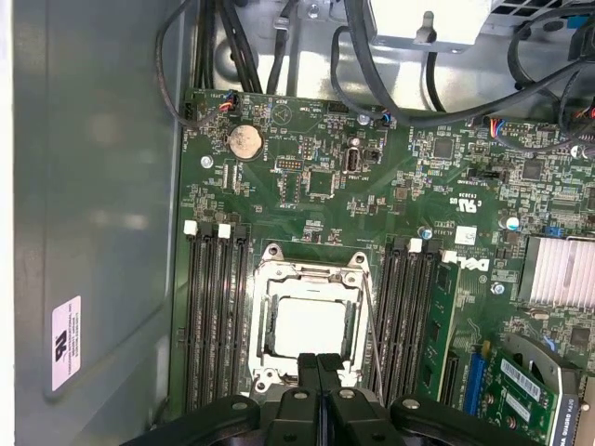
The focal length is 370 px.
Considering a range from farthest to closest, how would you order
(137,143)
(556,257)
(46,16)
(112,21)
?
1. (556,257)
2. (137,143)
3. (112,21)
4. (46,16)

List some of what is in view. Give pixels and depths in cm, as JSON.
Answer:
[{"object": "motherboard", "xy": [316, 177], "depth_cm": 23.5}, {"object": "socket", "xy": [271, 278], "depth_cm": 23.8}]

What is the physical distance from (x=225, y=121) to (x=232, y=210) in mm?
56

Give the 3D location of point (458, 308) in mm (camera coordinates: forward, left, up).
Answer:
(246, -109, -54)

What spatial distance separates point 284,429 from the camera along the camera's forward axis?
0.09m

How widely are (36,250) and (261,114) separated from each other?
155 millimetres

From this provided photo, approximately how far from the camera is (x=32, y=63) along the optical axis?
0.10 m

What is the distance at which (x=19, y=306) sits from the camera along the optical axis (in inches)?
3.79

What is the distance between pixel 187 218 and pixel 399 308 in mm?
151

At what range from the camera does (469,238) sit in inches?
9.43

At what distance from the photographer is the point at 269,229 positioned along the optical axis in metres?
0.24

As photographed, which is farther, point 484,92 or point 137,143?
point 484,92

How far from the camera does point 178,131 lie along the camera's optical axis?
22.8 cm

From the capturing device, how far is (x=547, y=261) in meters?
0.23

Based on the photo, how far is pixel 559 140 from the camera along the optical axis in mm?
231

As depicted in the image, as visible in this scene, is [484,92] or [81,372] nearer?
[81,372]

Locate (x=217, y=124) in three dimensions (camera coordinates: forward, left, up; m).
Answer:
(0.231, 0.050, 0.065)

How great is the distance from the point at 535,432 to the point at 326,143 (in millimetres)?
195
